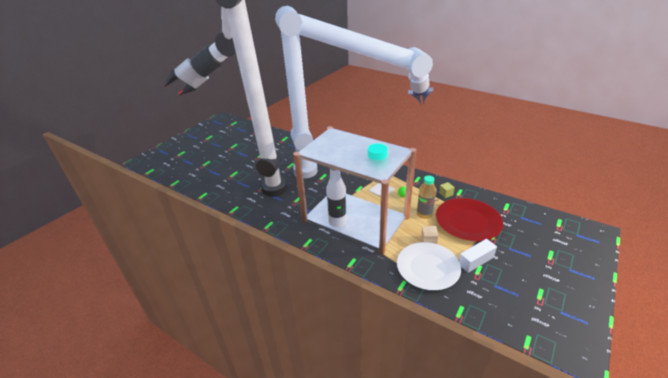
camera range to the block at x=477, y=255 = 107.3 cm
lens-to-plate at x=469, y=219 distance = 125.4 cm
farther target (the point at x=451, y=300, the point at x=308, y=165) = the point at x=308, y=165
camera-to-bottle at x=336, y=199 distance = 116.9 cm
camera-nearest of the point at x=372, y=201 and the point at x=425, y=242 = the point at x=425, y=242
the point at x=391, y=251 z distance from camera = 116.0 cm
